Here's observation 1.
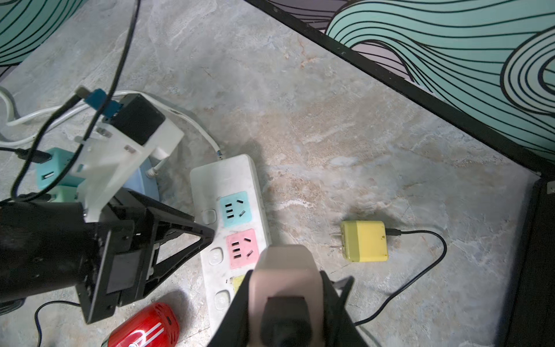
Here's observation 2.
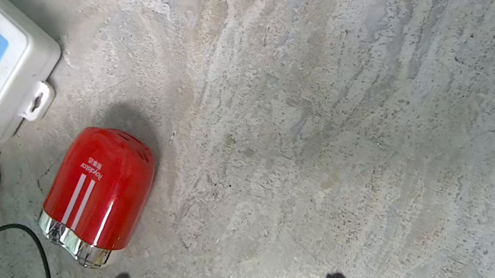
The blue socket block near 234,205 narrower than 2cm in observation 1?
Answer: No.
